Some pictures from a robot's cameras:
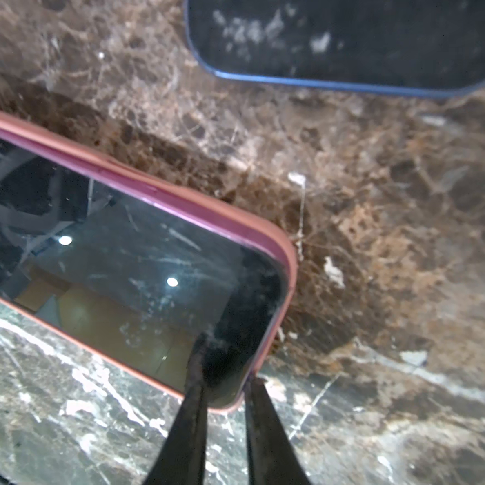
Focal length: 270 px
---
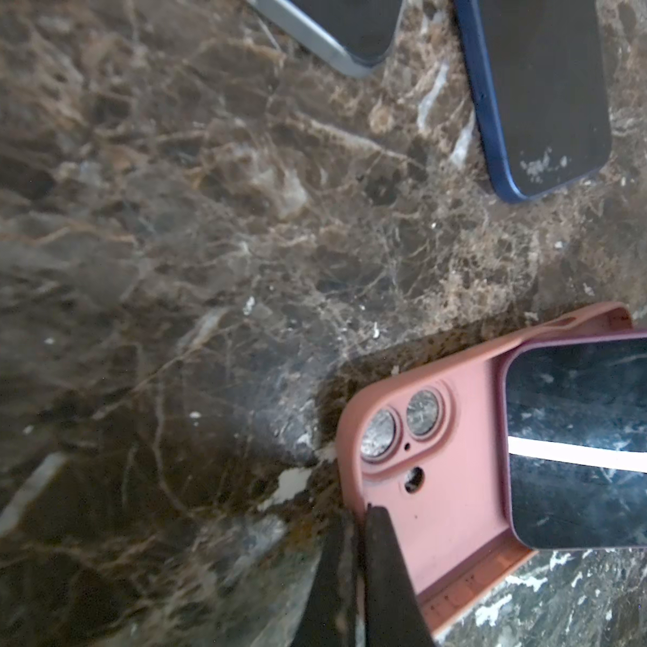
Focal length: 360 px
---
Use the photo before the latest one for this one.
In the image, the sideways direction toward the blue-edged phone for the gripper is right.
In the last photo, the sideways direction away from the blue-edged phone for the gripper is left.
